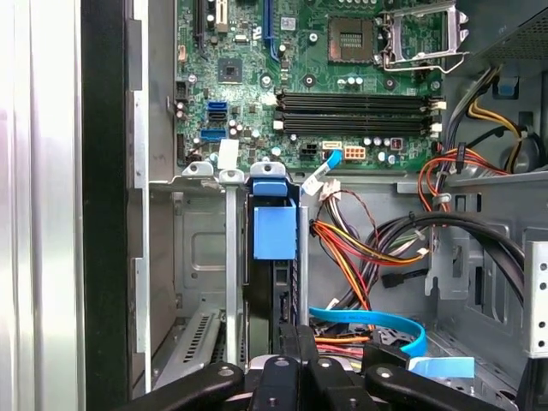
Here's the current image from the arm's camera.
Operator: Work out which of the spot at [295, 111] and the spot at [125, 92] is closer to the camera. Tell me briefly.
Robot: The spot at [125, 92], by the look of it.
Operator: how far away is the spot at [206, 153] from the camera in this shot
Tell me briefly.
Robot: 0.303 meters.
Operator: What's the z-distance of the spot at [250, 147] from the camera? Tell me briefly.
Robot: 0.307 meters.
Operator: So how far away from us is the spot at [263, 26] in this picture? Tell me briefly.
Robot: I'd estimate 0.305 meters.
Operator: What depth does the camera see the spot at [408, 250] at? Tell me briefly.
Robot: Roughly 0.332 meters.
